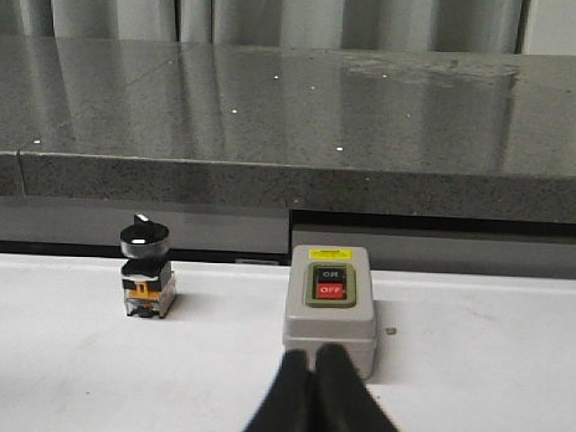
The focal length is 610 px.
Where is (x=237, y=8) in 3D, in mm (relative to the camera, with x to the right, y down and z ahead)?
(-82, -340, 1016)

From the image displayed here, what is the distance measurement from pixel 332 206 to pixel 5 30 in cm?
86.2

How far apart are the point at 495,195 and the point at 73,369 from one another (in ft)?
1.11

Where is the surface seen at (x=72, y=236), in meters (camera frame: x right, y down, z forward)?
(-0.191, 0.018, 0.553)

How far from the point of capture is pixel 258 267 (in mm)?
539

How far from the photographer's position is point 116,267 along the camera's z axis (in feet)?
1.76

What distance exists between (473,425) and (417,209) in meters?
0.19

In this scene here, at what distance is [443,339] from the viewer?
443mm

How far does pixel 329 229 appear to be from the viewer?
522mm

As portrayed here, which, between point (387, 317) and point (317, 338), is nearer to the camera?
point (317, 338)

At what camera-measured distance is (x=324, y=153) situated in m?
0.53

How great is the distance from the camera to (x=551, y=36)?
95.7 cm

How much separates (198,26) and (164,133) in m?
0.53

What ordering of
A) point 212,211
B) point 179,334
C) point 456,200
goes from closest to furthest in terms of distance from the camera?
point 179,334, point 456,200, point 212,211

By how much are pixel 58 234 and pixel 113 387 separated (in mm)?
207

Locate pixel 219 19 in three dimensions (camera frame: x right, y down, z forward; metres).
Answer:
(-0.114, -0.326, 1.029)

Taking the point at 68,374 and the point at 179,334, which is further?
the point at 179,334

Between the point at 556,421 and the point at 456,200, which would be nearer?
the point at 556,421

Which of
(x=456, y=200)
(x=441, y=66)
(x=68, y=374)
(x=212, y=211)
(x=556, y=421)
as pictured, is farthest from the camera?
(x=441, y=66)

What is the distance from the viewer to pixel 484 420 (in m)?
0.37

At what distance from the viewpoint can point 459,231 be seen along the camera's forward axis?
51.7cm

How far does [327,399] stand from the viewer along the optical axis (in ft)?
0.30

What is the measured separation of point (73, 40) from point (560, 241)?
2.734ft
